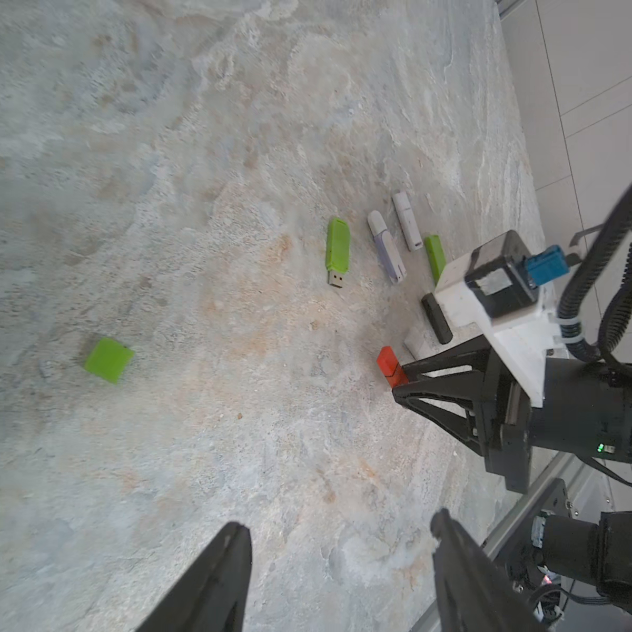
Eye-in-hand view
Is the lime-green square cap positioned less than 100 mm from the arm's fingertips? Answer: No.
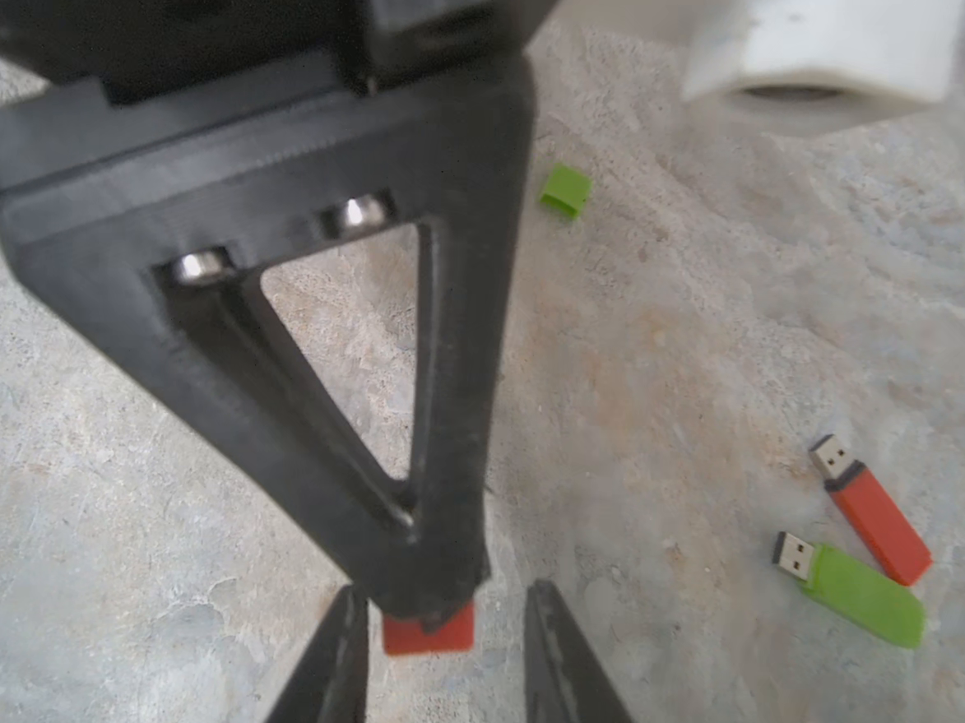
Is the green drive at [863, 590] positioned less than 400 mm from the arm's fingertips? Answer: Yes.
